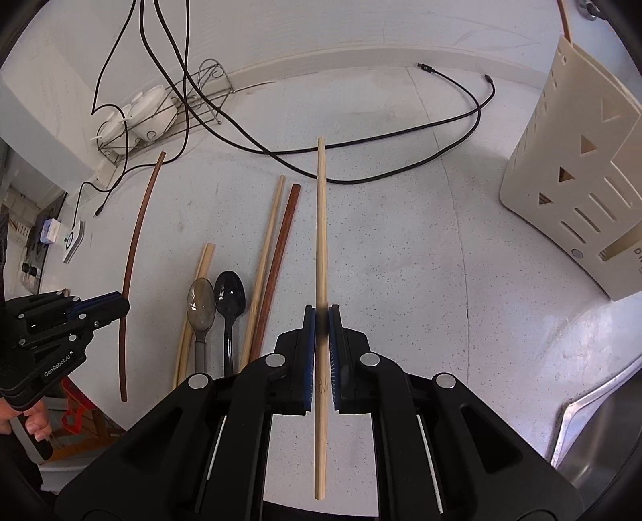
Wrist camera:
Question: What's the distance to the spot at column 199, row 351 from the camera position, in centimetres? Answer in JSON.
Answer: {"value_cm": 19.5}

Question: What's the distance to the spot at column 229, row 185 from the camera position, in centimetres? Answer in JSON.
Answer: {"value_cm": 26.7}

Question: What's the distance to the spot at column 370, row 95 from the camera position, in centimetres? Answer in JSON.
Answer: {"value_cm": 27.7}

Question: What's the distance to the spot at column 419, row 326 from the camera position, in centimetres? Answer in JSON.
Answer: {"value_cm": 17.4}

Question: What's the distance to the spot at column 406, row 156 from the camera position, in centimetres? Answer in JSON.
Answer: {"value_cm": 22.9}

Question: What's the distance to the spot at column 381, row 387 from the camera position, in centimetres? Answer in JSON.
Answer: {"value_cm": 6.4}

